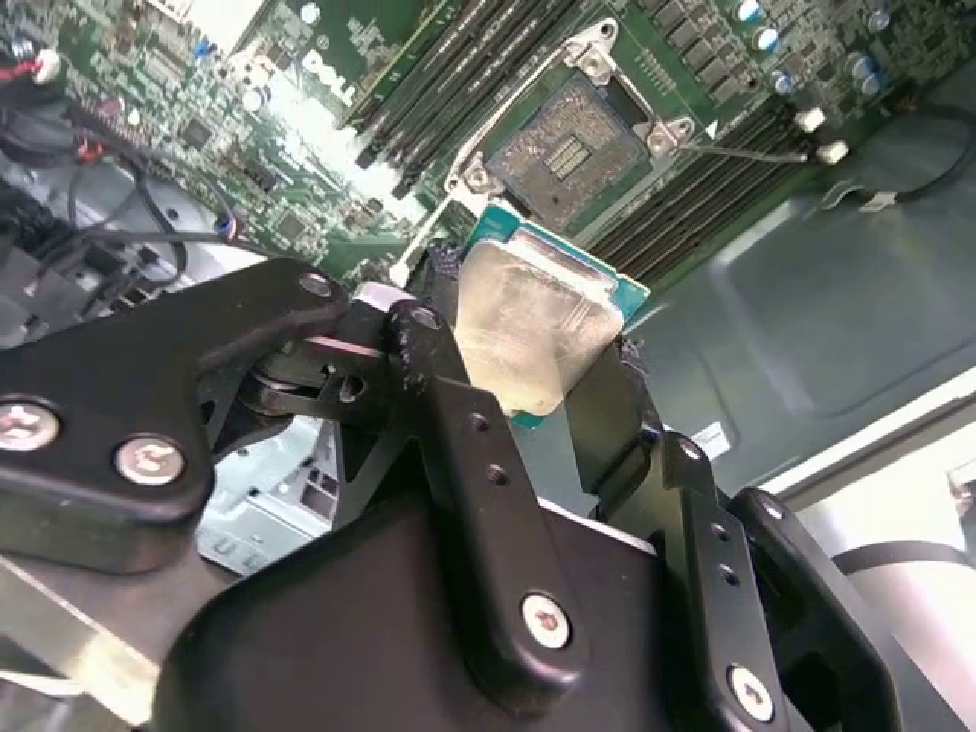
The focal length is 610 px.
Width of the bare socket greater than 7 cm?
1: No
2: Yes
1: No

